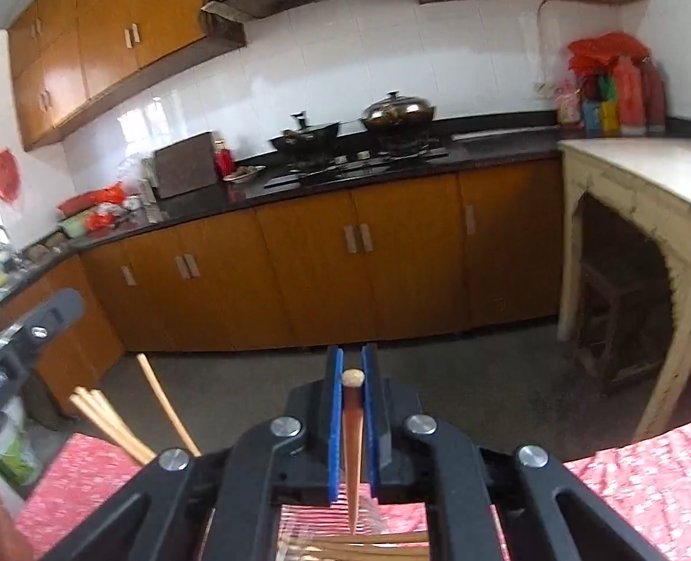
**Question:** What depth does the camera see the spot at (502, 364) at? Roughly is fine.
**Answer:** Around 4 ft

**Question:** Judging from the image, how far is the spot at (617, 488) from the spot at (298, 3)? Roughly is fine.
**Answer:** Around 6 ft

**Question:** Range to the spot at (298, 3)? Roughly is fine.
**Answer:** Around 4 ft

**Question:** What's the camera's distance to the spot at (328, 247)? Roughly is fine.
**Answer:** Around 4 ft

**Question:** The spot at (343, 206) or the spot at (617, 488), farther from camera?
**Answer:** The spot at (343, 206)

**Question:** Depth of the spot at (258, 363) from the viewer? Roughly is fine.
**Answer:** Around 5 ft

**Question:** Estimate how far from the lens the spot at (267, 72) is. Roughly is fine.
**Answer:** Around 5 ft

